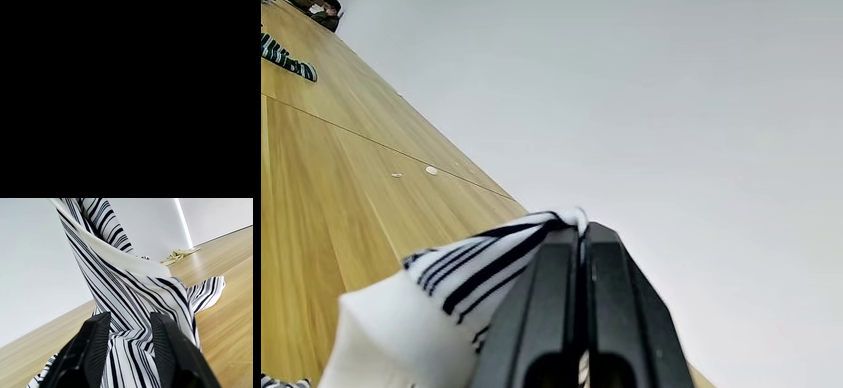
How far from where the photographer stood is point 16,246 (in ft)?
1.746

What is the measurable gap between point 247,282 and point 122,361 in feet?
0.826

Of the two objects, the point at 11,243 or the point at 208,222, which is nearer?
the point at 11,243

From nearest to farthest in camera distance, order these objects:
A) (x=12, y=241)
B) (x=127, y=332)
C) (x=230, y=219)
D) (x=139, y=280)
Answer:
(x=139, y=280) → (x=127, y=332) → (x=12, y=241) → (x=230, y=219)

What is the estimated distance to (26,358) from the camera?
322mm

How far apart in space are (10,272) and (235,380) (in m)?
0.799

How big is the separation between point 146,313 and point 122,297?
1.59 inches

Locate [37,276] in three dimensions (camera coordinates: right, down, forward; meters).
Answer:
(-0.441, -0.123, 0.585)

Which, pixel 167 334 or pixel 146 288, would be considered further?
pixel 146 288

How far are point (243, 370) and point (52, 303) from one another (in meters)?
0.731

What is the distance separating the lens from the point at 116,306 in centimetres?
18.2

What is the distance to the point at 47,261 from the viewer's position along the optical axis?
58.8 centimetres

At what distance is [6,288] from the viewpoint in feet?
1.802

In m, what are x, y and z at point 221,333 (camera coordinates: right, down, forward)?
(0.115, 0.039, 0.149)

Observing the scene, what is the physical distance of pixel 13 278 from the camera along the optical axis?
55.2 centimetres

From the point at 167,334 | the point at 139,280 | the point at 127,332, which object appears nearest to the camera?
the point at 167,334

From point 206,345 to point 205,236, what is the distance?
0.932 metres

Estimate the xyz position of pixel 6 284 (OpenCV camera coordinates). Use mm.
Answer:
(-562, -76, 547)

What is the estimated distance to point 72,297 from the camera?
0.663 metres

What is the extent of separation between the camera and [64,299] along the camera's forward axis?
2.129 ft

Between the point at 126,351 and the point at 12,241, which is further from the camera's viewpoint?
the point at 12,241

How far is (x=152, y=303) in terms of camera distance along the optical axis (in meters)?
0.143

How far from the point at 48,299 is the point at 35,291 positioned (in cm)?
6.8
